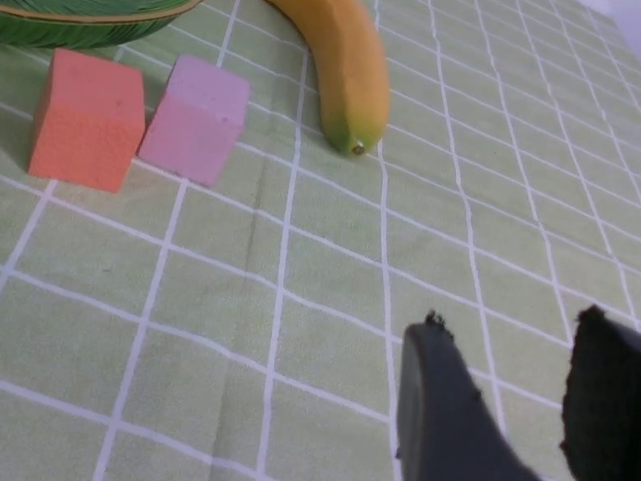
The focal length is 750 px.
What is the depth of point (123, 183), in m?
0.297
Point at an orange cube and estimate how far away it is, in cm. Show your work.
Pixel: (91, 106)
Opposite edges: (73, 182), (106, 59)
Size in pixels = √((106 − 73)² + (182 − 59)²) = 127 px
Actual size ≈ 4.9 cm
Distance = focal length × actual size ÷ size in pixels = 750 × 4.9 ÷ 127 = 28.9 cm
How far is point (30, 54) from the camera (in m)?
0.331
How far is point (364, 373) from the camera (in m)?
0.275
